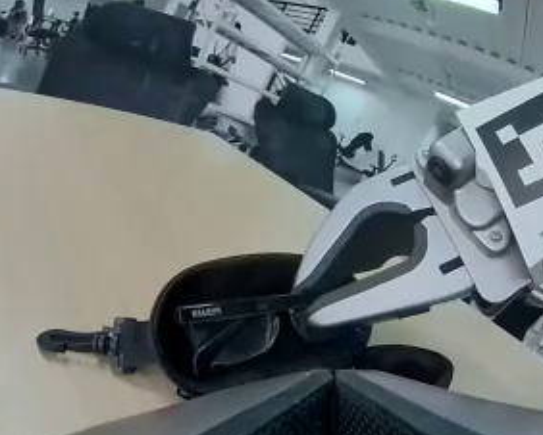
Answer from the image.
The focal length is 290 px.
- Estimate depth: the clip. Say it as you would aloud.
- Thirteen centimetres
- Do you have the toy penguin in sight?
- No
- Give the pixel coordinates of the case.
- (208, 280)
